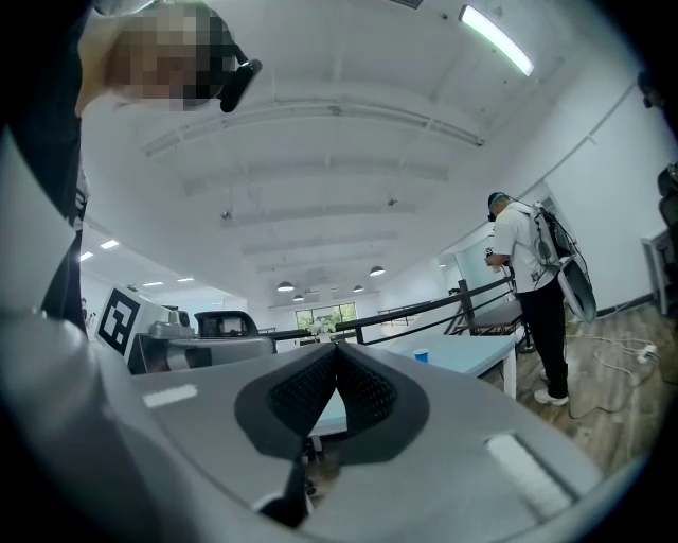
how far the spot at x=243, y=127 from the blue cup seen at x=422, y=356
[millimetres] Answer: It's about 3179 millimetres.
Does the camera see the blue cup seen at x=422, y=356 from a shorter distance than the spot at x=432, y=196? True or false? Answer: true
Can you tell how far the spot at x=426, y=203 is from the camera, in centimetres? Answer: It's about 432.7 centimetres away.
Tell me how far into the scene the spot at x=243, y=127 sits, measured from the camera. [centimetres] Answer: The depth is 166.7 centimetres.
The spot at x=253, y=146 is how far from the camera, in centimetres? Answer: Around 203.3 centimetres.
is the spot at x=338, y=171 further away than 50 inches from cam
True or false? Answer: true
